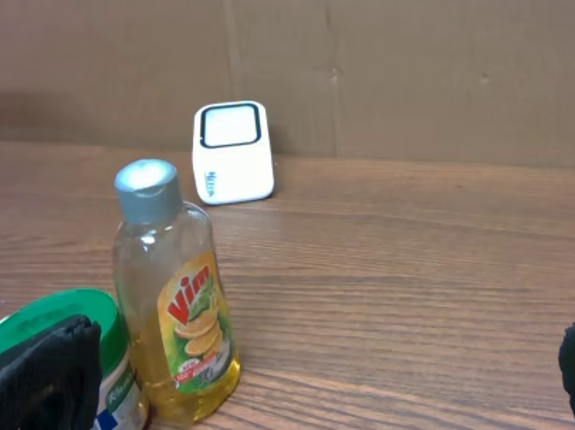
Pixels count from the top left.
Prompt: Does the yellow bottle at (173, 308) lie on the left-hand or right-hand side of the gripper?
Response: The lateral correction needed for the yellow bottle at (173, 308) is to the left.

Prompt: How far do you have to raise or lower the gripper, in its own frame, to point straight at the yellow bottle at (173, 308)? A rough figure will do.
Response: For the arm to point straight at the yellow bottle at (173, 308), its up/down shift in the tool frame is 10 cm down.

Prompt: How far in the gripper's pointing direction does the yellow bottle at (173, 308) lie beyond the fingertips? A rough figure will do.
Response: Along the tool axis, the yellow bottle at (173, 308) sits beyond the tool tip by 12 cm.

